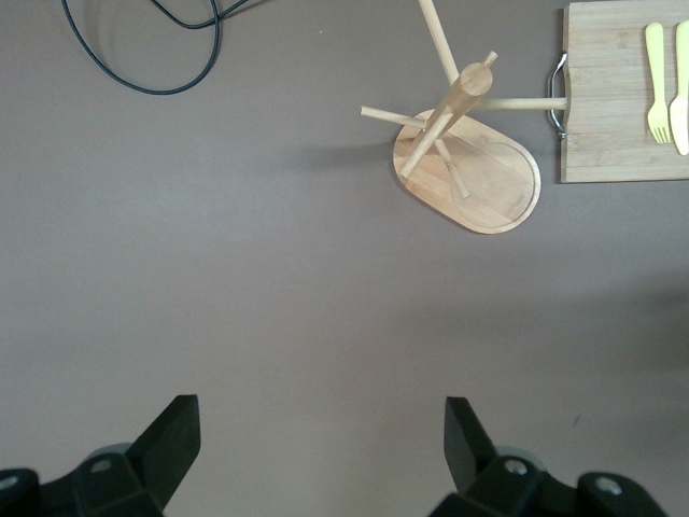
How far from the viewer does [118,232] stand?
619 millimetres

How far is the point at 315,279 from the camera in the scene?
2.032 ft

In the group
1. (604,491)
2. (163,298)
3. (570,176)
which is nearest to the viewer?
(604,491)

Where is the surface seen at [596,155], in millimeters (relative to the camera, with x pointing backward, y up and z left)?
(-577, 150, -347)

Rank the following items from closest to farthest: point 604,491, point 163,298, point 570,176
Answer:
point 604,491
point 570,176
point 163,298

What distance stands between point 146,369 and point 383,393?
14.41 inches

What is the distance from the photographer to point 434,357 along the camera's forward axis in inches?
24.68

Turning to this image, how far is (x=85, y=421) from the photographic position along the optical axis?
0.650 metres

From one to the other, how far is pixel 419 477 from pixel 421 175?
463 millimetres

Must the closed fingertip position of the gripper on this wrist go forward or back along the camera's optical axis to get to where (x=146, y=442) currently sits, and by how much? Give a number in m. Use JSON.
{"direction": "back", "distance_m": 0.047}

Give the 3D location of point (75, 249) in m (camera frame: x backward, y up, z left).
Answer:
(-0.623, 0.021, 0.410)

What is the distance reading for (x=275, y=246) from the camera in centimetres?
61.6

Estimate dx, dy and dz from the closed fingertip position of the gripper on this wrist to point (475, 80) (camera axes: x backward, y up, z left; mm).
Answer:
(-138, 195, -103)

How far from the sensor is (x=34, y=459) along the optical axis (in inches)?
25.90

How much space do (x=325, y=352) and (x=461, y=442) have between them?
515 millimetres

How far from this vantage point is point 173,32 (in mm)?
589

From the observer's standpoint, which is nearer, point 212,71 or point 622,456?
point 212,71

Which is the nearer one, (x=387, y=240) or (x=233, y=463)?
(x=387, y=240)

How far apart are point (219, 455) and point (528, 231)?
582 millimetres

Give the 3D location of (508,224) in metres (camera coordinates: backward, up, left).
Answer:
(-0.598, 0.055, -0.231)

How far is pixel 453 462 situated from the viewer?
13.7 cm

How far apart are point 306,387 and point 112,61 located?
0.554 m

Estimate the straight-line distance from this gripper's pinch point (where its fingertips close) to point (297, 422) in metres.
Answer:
0.517

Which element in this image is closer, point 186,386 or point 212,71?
point 212,71

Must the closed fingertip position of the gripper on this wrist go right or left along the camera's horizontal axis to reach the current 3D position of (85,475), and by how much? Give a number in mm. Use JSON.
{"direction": "left", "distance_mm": 54}

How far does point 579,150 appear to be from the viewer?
0.576m

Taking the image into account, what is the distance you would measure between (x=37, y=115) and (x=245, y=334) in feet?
1.449
